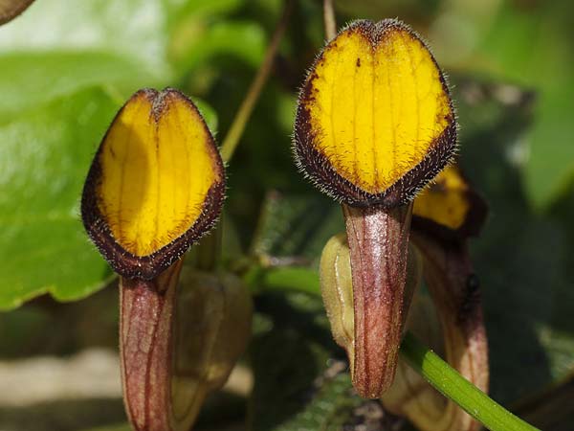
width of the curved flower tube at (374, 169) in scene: 1.4 centimeters
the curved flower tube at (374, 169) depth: 14.6 centimeters
